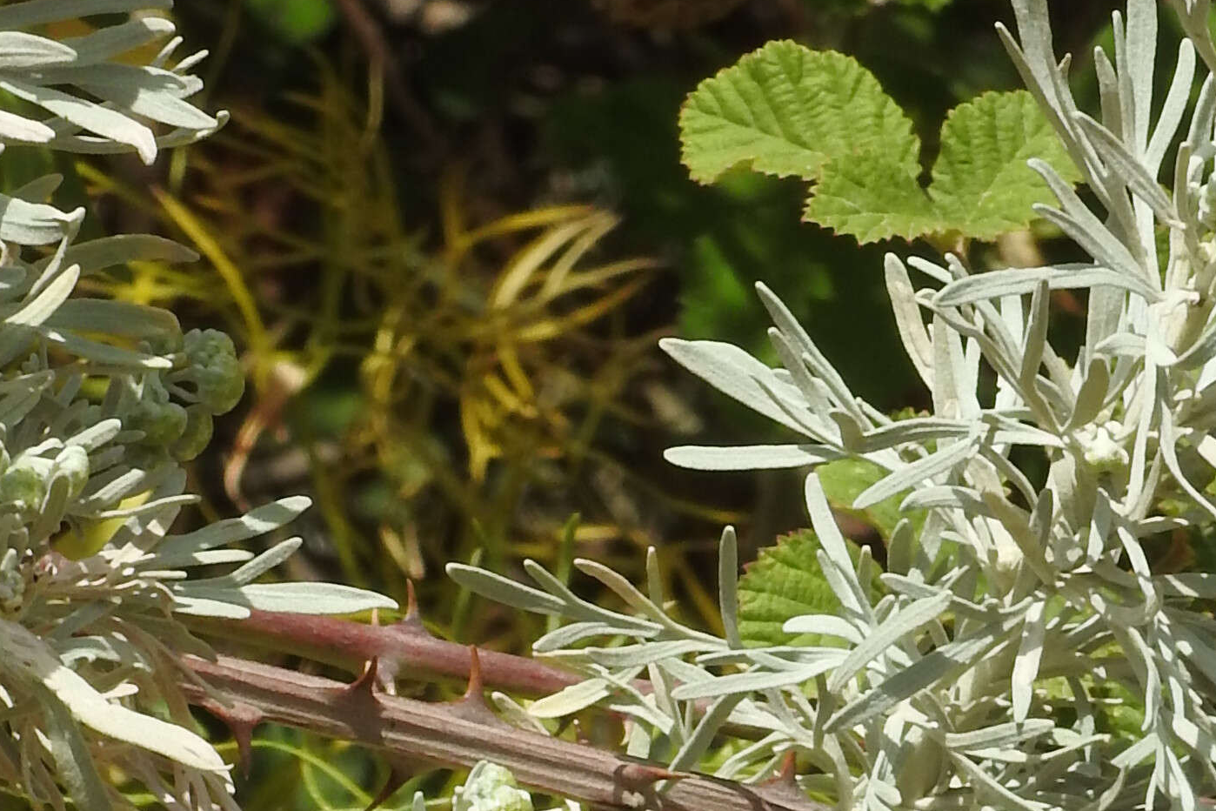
Of the pair the serrated green leaf at [798, 122] and the surface at [1157, 304], the one farther out is the serrated green leaf at [798, 122].
From the camera, the surface at [424, 441] is more distant than the surface at [1000, 567] by 50.3 centimetres.
The distance between the camera and the surface at [361, 399] comes out to 120.2 centimetres.
